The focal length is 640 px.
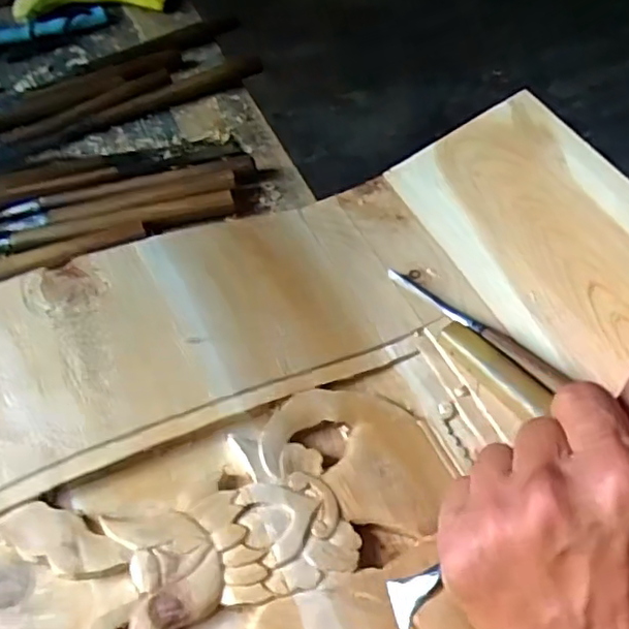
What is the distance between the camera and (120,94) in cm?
59.0

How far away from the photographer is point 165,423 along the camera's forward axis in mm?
327

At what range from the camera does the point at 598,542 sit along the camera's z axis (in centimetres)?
21.2

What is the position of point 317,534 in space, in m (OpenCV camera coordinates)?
(0.001, 0.102, 0.297)

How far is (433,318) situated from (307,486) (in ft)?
0.46

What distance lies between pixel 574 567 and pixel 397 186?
31.4cm

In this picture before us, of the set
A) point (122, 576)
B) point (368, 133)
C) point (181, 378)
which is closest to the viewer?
point (122, 576)

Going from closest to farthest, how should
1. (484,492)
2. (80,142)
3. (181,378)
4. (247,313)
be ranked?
(484,492) → (181,378) → (247,313) → (80,142)

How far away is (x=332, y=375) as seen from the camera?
36.3 centimetres

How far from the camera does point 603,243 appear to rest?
407 mm

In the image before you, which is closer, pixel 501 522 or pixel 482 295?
pixel 501 522

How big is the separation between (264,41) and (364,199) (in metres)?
1.16

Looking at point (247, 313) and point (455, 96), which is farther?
point (455, 96)

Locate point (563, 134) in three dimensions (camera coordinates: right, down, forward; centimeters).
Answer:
(17.7, -12.8, 45.7)

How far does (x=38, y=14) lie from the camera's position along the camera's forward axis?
0.68 metres

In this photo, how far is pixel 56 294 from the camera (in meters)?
0.38

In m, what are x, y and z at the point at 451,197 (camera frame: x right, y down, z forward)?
(0.098, -0.083, 0.457)

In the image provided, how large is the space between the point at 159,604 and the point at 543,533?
0.16 m

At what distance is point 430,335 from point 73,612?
238 millimetres

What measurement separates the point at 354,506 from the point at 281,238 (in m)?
0.20

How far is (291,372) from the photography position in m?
0.36

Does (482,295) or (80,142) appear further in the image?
(80,142)

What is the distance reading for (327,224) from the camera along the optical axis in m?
0.45
